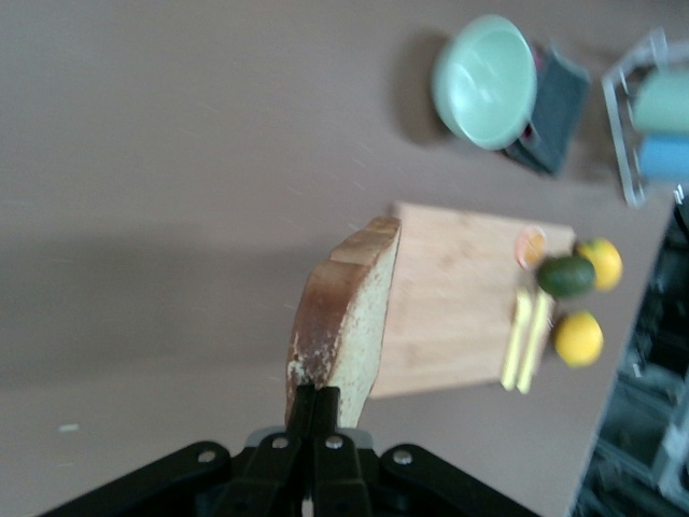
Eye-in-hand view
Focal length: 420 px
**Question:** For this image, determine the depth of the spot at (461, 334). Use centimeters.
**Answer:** 56.0 cm or so.

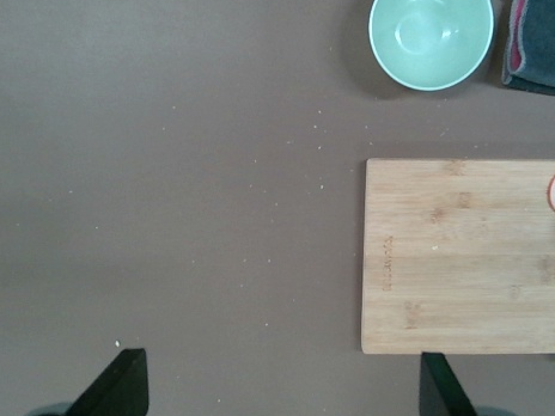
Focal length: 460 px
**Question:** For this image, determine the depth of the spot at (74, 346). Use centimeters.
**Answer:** 60.6 cm or so.

